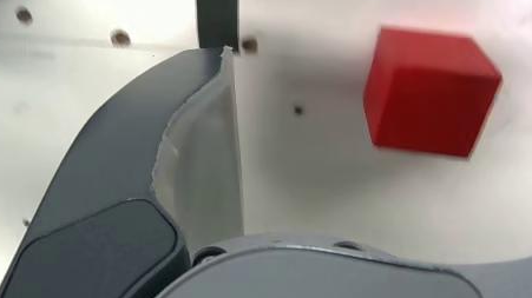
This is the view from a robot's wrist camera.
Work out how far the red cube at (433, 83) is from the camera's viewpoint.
Estimated at 171 millimetres.

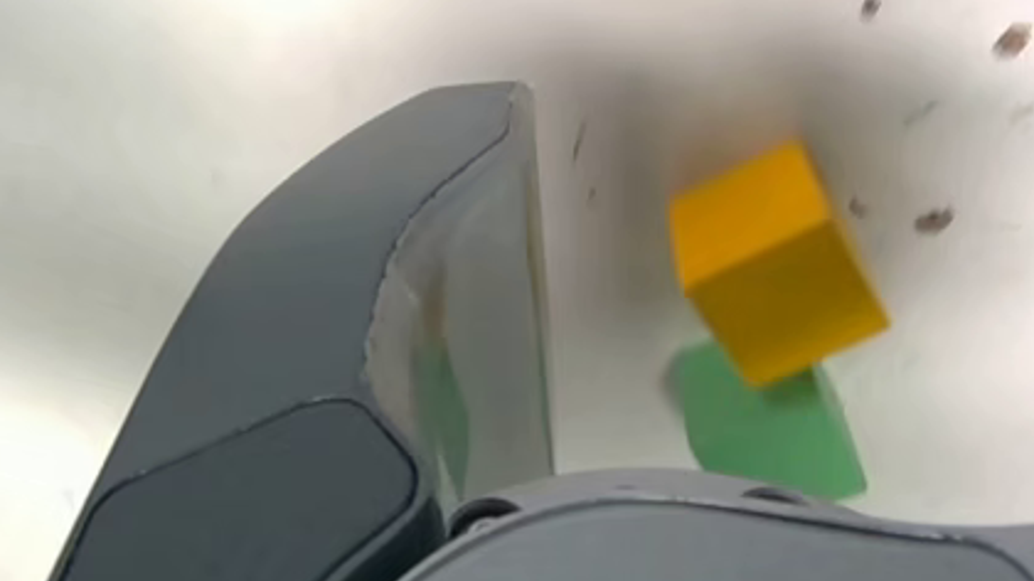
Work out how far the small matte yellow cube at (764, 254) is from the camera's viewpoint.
Estimated at 235 millimetres.

